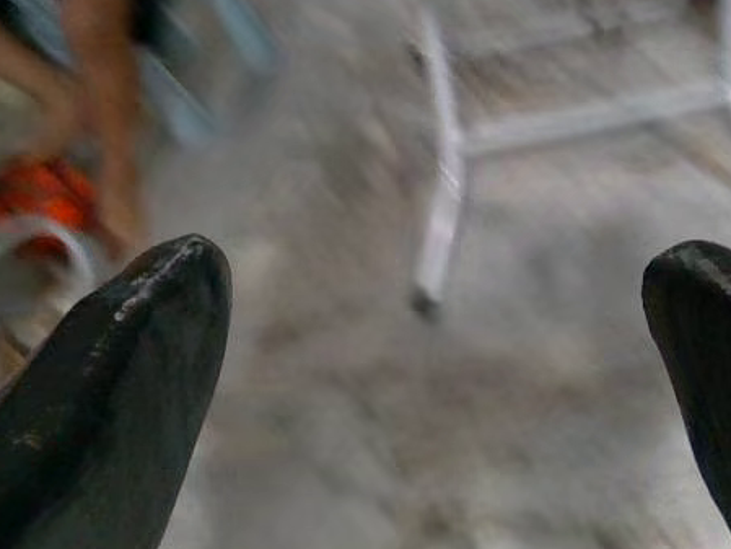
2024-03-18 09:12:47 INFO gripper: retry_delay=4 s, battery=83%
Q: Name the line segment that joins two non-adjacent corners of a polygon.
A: A diagonal
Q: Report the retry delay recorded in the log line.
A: The retry delay is 4 s.
Q: What's the camera depth reading for the surface at x=492, y=538 (cm)?
A: 78.4 centimeters.
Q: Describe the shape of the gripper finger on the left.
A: It is a wedge that narrows to a rounded tip.
Q: How far is the point at x=448, y=189 from where the picture was taken (cm)?
A: 94.2 centimeters.
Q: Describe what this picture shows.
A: Two dark gripper fingers point toward a blurry grey floor, with part of a white frame at the top and someone's bare limbs beside something orange-red at the left.
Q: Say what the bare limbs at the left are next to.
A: A bright orange-red object
Q: how far away is the point at x=448, y=189 from the surface at x=598, y=344
I need it in cm.
A: 29.4 centimeters.
